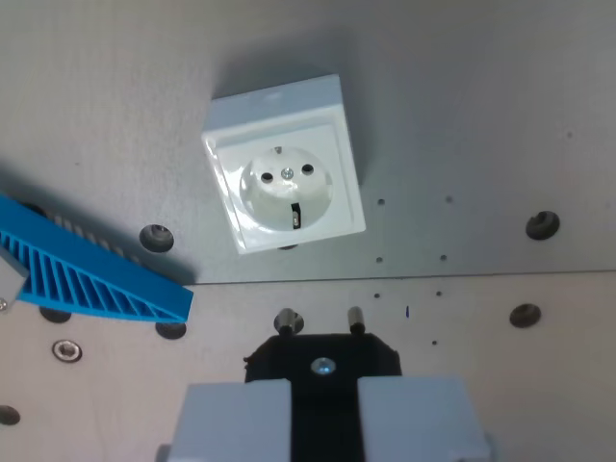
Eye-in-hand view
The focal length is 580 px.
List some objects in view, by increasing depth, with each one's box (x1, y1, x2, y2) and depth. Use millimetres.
1. white power socket: [202, 75, 366, 253], 247 mm
2. blue plastic part: [0, 195, 193, 323], 284 mm

